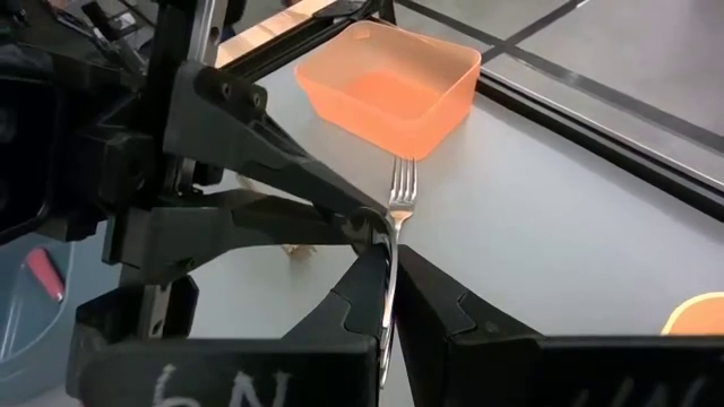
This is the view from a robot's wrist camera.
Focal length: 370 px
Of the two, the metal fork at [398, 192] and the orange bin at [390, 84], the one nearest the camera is the metal fork.
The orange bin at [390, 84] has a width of 20.5 centimeters.
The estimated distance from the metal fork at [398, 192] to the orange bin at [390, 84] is 18.2 centimeters.
